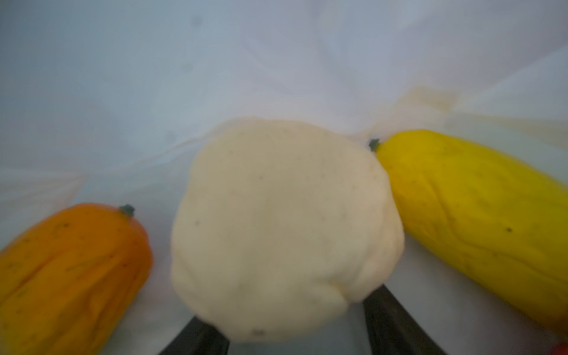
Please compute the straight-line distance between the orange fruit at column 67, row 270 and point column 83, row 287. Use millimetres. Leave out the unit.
8
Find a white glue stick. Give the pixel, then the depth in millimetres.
no white glue stick in view
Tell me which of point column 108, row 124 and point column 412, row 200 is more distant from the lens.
point column 108, row 124
